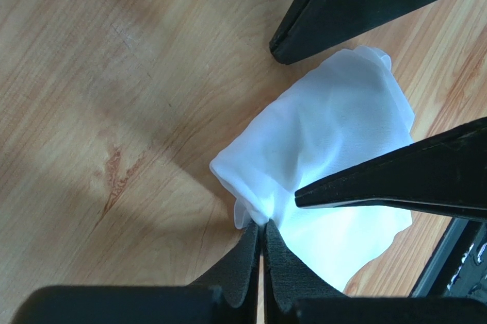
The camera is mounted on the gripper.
Given the gripper's current pointing direction, how far ahead of the fingertips is the white cloth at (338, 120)?
Answer:
2.7 cm.
left or right for the white cloth
Answer:
Right.
